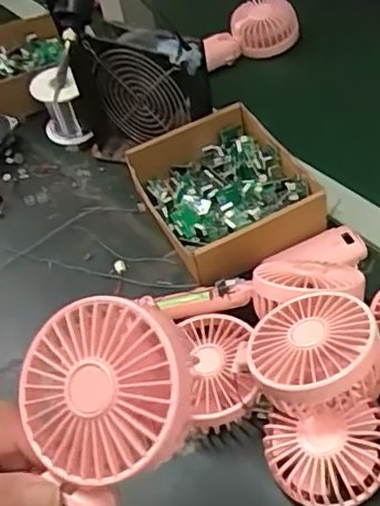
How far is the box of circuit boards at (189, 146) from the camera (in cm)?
61.1
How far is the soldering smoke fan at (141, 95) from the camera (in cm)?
66.7
